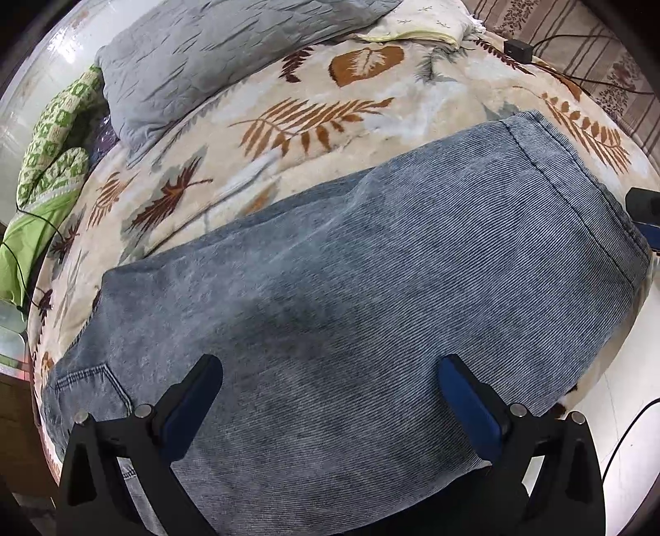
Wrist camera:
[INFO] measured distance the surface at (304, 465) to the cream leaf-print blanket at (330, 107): 29.5 cm
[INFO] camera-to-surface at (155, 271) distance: 16.6 cm
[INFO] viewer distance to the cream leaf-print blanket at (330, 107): 21.5 cm
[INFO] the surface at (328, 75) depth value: 25.2 cm
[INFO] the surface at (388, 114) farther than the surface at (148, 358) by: 4.5 cm
